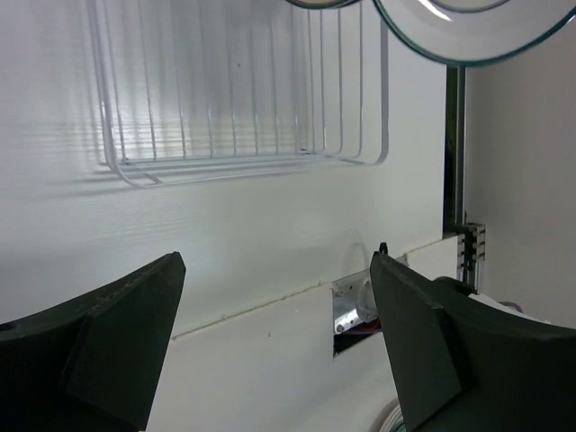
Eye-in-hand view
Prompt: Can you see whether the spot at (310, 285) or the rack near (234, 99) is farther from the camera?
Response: spot at (310, 285)

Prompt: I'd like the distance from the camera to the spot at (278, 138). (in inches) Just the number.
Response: 18.1

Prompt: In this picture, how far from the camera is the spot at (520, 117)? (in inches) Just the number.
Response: 31.6

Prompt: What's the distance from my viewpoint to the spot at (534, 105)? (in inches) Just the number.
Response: 30.7

